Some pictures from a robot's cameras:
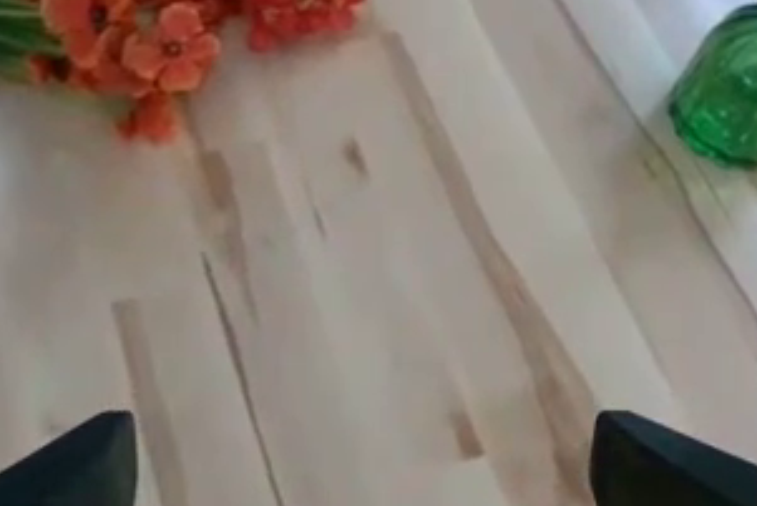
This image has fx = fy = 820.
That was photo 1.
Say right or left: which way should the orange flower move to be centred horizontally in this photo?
right

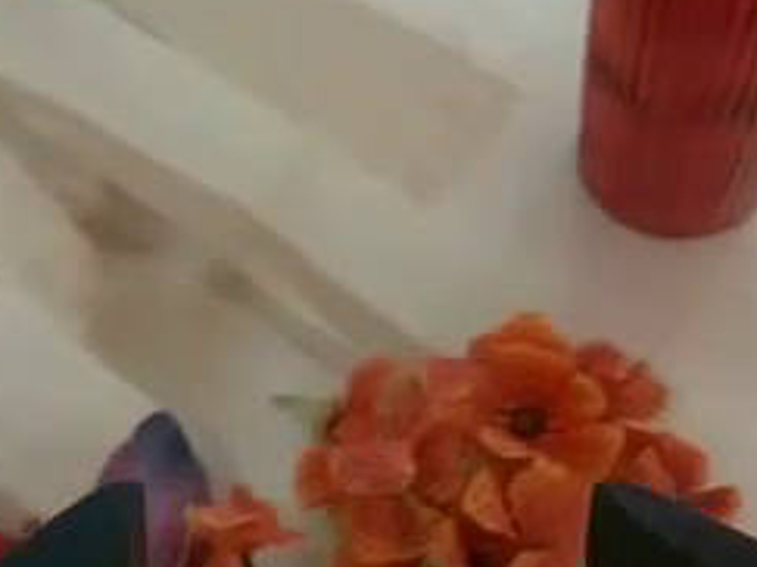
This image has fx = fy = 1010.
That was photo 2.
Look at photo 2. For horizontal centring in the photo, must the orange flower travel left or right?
left

